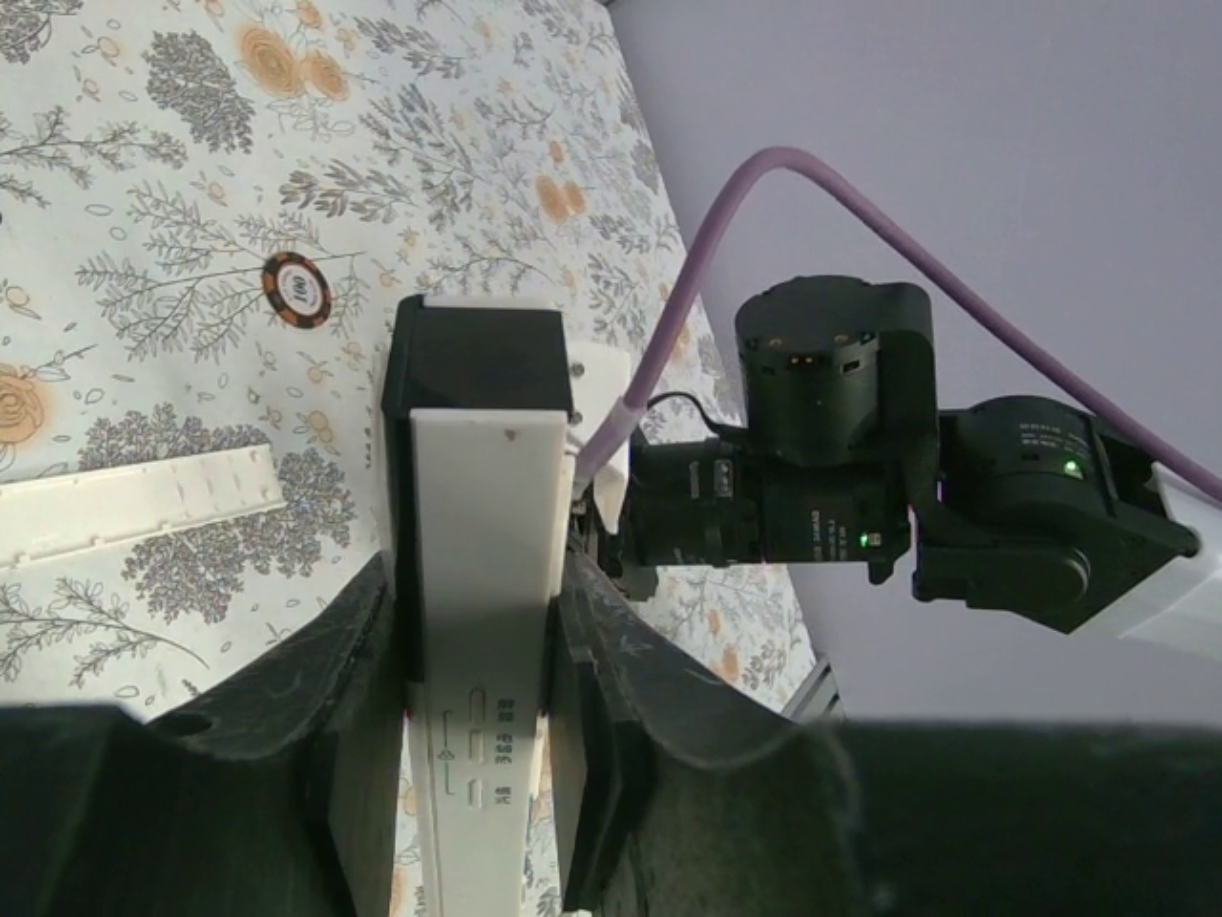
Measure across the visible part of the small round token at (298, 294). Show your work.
True size ≈ 4.1 cm
Opposite edges: (278, 252), (315, 328)
Apparent size = sqrt((315 - 278)^2 + (328 - 252)^2) = 85 px
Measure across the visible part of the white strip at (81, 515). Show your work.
True size ≈ 2.8 cm
Opposite edges: (72, 474), (89, 548)
Apparent size = sqrt((89 - 72)^2 + (548 - 474)^2) = 76 px
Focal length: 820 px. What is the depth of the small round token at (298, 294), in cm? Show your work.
Depth = focal length * true size / apparent size = 820 * 4.1 / 85 = 39.6 cm
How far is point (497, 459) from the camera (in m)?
0.098
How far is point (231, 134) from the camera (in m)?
0.402
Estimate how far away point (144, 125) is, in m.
0.363
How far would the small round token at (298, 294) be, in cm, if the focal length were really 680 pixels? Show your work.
Depth = focal length * true size / apparent size = 680 * 4.1 / 85 = 32.8 cm
